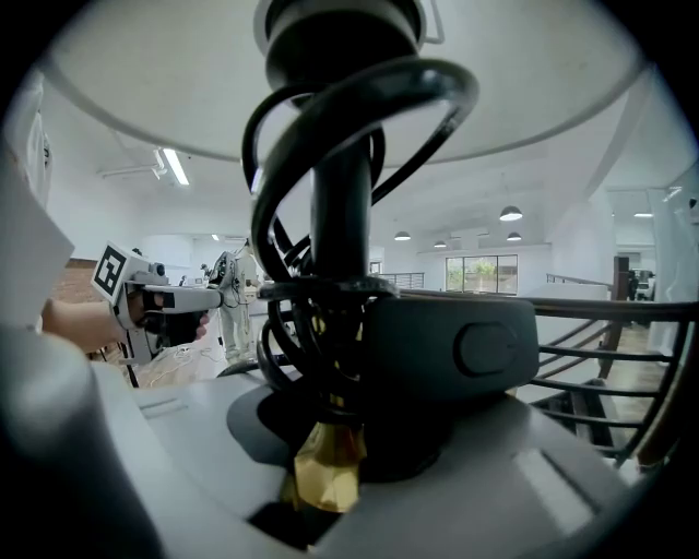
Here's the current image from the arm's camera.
> Camera-to-spot at pixel (227, 337) range (meters)? Number only.
1.49
> More than 7.7 m between the camera and the spot at pixel (247, 199)?
no
